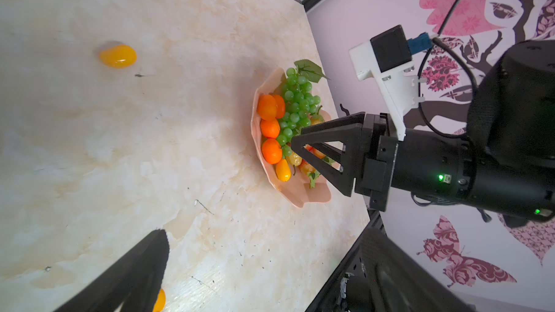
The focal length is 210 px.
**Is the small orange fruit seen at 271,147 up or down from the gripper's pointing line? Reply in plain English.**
In the gripper's frame, pointing straight at the small orange fruit seen at 271,147 requires the gripper to move down.

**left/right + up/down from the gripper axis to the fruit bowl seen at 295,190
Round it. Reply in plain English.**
In the gripper frame, pointing the fingers straight at the fruit bowl seen at 295,190 calls for a shift of 6 cm right and 18 cm down.

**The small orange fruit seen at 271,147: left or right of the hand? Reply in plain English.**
In the photo, the small orange fruit seen at 271,147 is found to the right of the gripper.

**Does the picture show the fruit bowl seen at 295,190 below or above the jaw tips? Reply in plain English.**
The fruit bowl seen at 295,190 appears above the jaw tips in the picture.

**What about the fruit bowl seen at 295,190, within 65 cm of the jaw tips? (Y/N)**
Y.

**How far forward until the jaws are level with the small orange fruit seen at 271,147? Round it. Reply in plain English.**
Moving straight along its axis, the tool tip reaches the level of the small orange fruit seen at 271,147 after 25 cm.

